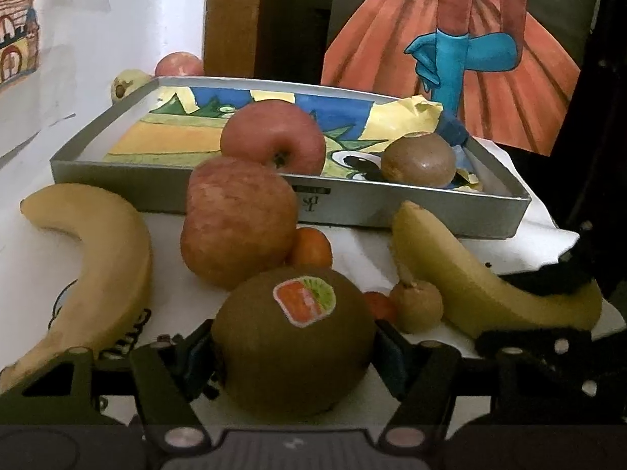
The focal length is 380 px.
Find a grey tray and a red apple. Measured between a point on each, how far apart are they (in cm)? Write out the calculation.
Grey tray: at (340, 202), depth ≈ 23.7 cm
Red apple: at (272, 133), depth ≈ 22.5 cm
Difference in the image plane ≈ 6.0 cm
Depth difference = 23.7 - 22.5 = 1.2 cm
Distance = sqrt(difference in the image plane^2 + depth difference^2) = sqrt(6.0^2 + 1.2^2) = 6.1 cm
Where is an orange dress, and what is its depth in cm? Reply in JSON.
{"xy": [518, 108], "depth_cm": 71.0}
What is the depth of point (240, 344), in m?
0.12
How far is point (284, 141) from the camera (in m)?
0.23
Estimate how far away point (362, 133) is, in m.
0.41
